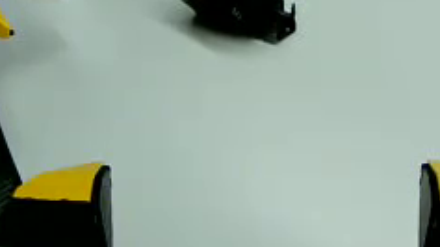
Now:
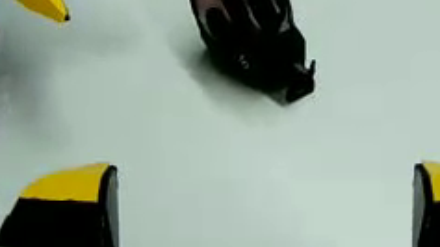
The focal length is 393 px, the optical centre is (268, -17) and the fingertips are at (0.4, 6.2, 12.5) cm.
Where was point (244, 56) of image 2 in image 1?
[236, 8]
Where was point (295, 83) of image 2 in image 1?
[280, 24]
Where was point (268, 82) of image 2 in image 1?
[257, 27]
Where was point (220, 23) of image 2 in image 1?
out of view
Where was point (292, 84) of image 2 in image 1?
[277, 25]
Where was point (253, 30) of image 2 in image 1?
out of view
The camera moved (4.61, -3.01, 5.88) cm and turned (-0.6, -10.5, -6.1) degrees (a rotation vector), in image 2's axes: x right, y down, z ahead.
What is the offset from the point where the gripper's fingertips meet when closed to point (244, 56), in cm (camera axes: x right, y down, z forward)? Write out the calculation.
In image 1: (236, 8)
Lens distortion: small
Without the rotation = (236, 8) rotated by (0.6, 10.5, 6.1) degrees = (306, 4)
Disparity in x = 306 - 244 = 62 px
Pixels from centre = 306 - 268 = 38 px
Depth = (focal length * move right - pixels from centre * move ahead) / disparity = (393 * 4.61 - 38 * 5.88) / 62 = (1811.73 - 223.44) / 62 = 1588.29 / 62 = 25.6 cm
Right of the camera = (x - centre x) * depth / focal length = (244 - 268) * 25.6 / 393 = -1.6 cm
Down from the camera = (y - centre y) * depth / focal length = (56 - (-17)) * 25.6 / 393 = 4.8 cm
Offset = (right, down, depth) - fingertips = (-1.6, 4.8, 25.6) - (0.4, 6.2, 12.5) = (-2.0, -1.4, 13.1) cm
Between the fingers? no
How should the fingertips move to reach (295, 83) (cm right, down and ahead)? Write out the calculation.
In image 1: (280, 24)
Lens distortion: small
Without the rotation = (280, 24) rotated by (0.6, 10.5, 6.1) degrees = (349, 26)
Disparity in y = 26 - 83 = -57 px
Pixels from centre = 26 - (-17) = 43 px
Depth = (focal length * move down - pixels from centre * move ahead) / disparity = (393 * (-3.01) - 43 * 5.88) / (-57) = (-1182.93 - 252.84) / (-57) = -1435.77 / (-57) = 25.2 cm
Right of the camera ≈ 1.7 cm
Down from the camera ≈ 6.6 cm
Offset = (right, down, depth) - fingertips = (1.7, 6.6, 25.2) - (0.4, 6.2, 12.5) = (1.3, 0.4, 12.7) cm
Between the fingers? no
